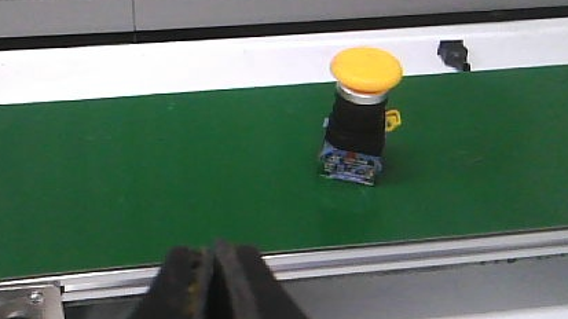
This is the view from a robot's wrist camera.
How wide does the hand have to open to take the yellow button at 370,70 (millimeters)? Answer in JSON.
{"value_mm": 36}
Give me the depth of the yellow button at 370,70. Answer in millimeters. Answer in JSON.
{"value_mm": 356}
